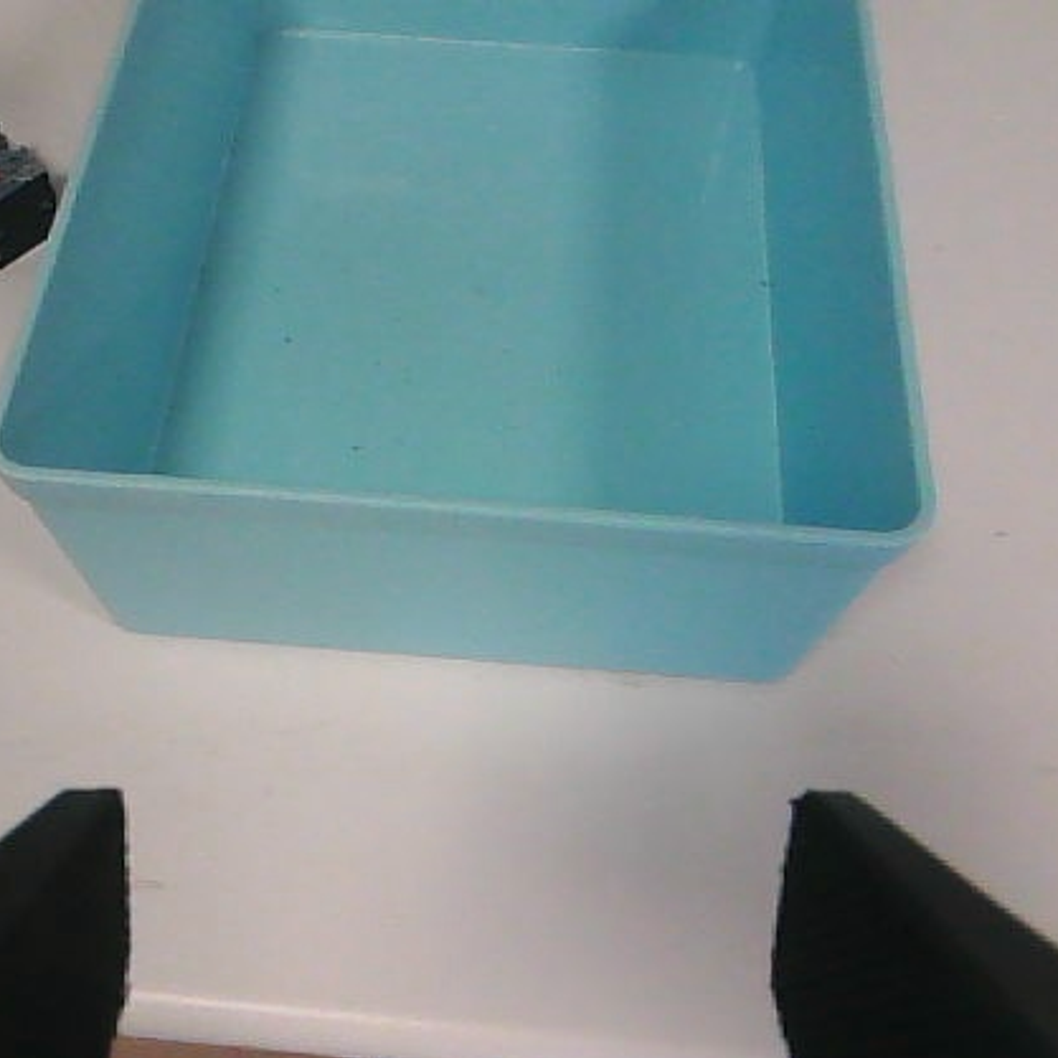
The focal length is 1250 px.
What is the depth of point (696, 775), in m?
0.390
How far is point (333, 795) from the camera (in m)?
0.383
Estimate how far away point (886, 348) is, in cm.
34.7
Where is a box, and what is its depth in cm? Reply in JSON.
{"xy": [470, 328], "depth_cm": 46.3}
